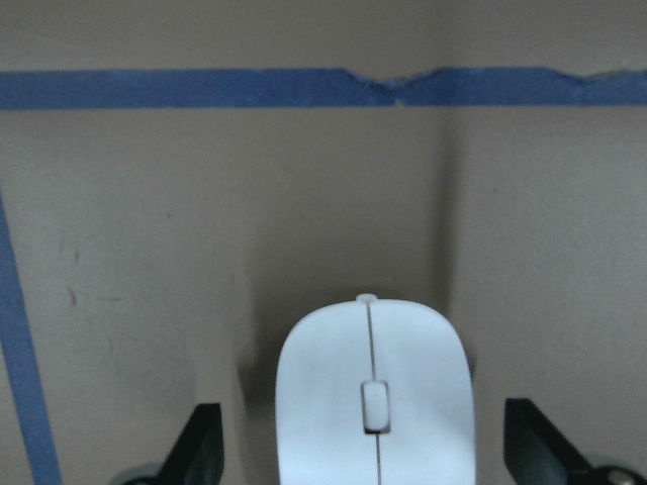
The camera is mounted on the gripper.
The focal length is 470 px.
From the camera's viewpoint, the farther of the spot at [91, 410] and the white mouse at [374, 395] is the spot at [91, 410].
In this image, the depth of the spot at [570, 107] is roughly 0.130 m.
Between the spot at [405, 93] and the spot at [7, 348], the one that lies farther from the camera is the spot at [7, 348].
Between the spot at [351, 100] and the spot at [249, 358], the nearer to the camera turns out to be the spot at [351, 100].
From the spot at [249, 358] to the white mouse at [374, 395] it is 0.044 m.
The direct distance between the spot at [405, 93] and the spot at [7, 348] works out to 0.145 m.
